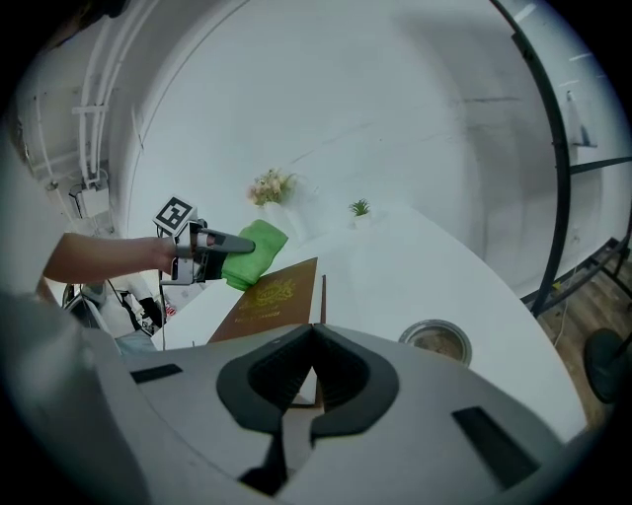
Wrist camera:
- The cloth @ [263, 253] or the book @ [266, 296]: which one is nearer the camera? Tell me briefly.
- The book, I think.
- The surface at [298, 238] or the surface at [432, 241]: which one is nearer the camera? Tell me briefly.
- The surface at [432, 241], I think.
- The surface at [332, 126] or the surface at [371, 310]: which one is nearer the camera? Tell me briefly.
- The surface at [371, 310], I think.
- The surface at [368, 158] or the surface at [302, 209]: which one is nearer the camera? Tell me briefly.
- The surface at [368, 158], I think.
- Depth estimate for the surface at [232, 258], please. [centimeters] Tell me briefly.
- It's roughly 26.0 cm from the lens.
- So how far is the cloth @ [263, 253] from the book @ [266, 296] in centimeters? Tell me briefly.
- ~9.8 cm
